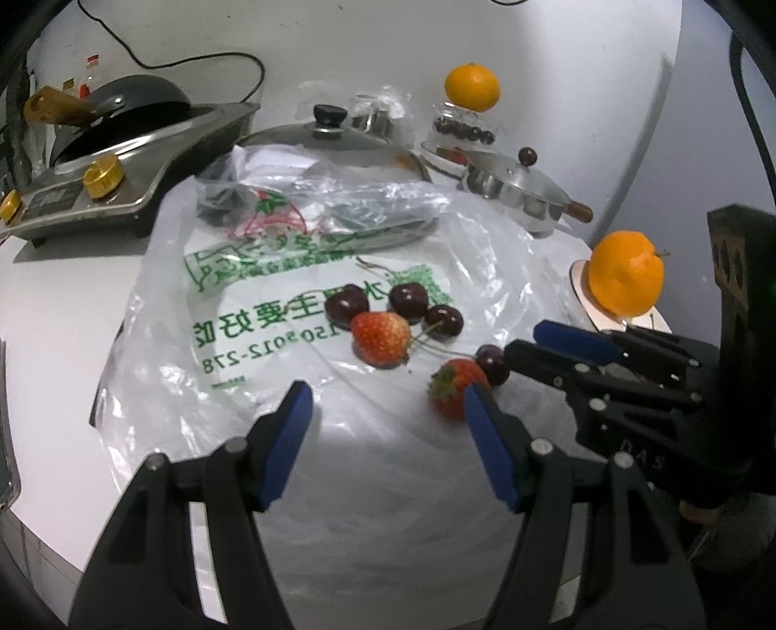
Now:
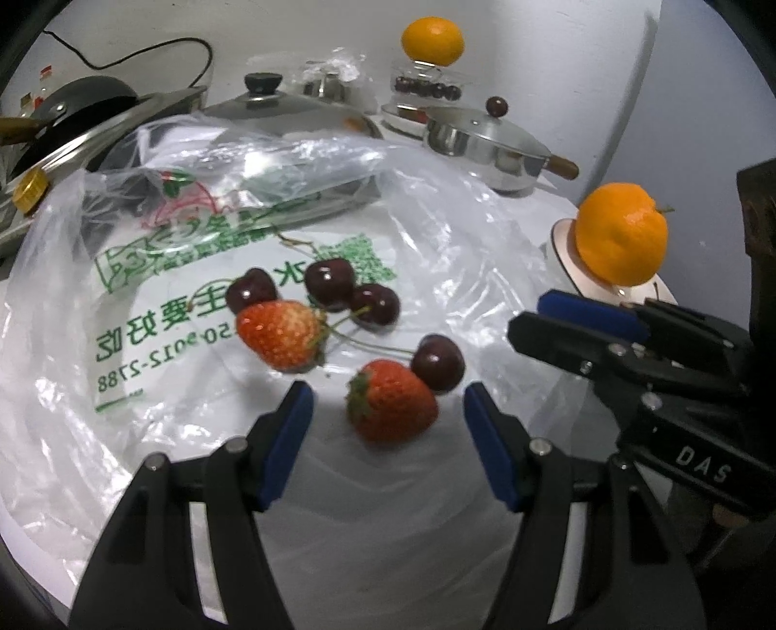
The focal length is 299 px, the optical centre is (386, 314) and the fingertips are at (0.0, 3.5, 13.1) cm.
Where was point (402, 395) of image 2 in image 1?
[476, 382]
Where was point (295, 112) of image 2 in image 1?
[362, 149]
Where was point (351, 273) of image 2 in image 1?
[425, 295]
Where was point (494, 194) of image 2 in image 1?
[530, 236]
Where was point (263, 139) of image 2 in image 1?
[350, 176]
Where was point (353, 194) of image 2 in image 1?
[416, 230]
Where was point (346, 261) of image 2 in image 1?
[420, 286]
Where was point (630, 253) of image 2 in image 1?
[631, 290]
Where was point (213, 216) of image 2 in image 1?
[300, 235]
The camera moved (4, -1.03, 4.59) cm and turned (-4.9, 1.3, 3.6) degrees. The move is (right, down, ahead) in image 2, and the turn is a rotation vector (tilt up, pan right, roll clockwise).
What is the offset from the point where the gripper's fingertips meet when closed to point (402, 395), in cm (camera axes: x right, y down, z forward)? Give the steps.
Same point in image 1: (476, 382)
Lens distortion: too large to triangulate
Depth by eye ≈ 10.7 cm
Right of the camera = (x - centre x) · depth / focal length = (402 - 386) · 10.7 / 299 = 0.6 cm
Down from the camera = (y - centre y) · depth / focal length = (395 - 314) · 10.7 / 299 = 2.9 cm
From the fingertips = (right, down, depth) - fingertips = (0.6, 2.9, 10.7) - (0.0, 3.5, 13.1) = (0.6, -0.6, -2.4) cm
Is that point where the fingertips would close? maybe
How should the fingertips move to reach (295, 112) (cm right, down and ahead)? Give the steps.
Same point in image 1: (362, 149)
Lens distortion: too large to triangulate
Depth by eye ≈ 22.8 cm
Right of the camera ≈ -8.7 cm
Down from the camera ≈ -19.3 cm
From the fingertips = (right, down, depth) - fingertips = (-8.7, -19.3, 22.8) - (0.0, 3.5, 13.1) = (-8.7, -22.8, 9.7) cm
Is that point where the fingertips would close? no
